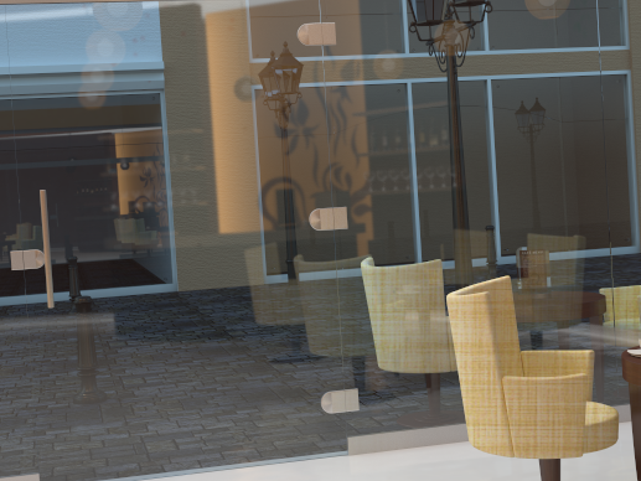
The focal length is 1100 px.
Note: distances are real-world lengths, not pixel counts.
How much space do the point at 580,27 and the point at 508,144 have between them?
2.63 ft

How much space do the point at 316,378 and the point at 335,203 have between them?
96 cm

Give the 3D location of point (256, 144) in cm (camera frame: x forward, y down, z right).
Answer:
(587, -51, -34)

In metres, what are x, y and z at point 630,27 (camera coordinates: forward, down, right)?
(6.36, -1.23, 1.80)

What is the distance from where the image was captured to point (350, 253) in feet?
19.7

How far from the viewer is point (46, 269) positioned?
18.3 feet

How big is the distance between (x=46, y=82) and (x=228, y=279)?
4.55 ft

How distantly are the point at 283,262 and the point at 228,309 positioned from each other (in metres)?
0.39

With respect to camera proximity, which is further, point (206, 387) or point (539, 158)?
point (539, 158)

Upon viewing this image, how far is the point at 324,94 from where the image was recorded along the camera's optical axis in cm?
595

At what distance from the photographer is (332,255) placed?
598 centimetres

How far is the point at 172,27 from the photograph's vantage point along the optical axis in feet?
18.9

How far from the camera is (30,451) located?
222 inches

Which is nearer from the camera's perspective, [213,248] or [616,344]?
[213,248]

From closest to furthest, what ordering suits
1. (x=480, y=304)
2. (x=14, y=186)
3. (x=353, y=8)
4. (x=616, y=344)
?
(x=480, y=304)
(x=14, y=186)
(x=353, y=8)
(x=616, y=344)

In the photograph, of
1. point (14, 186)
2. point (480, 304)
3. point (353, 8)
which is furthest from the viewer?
point (353, 8)

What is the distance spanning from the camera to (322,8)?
19.5 ft

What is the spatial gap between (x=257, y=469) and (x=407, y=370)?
0.99 m

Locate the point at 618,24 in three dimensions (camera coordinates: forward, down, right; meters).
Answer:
(6.34, -1.25, 1.72)

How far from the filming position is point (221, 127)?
19.1ft

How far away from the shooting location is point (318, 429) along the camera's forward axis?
5994 mm

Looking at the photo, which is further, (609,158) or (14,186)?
(609,158)

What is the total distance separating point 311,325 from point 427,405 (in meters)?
0.81
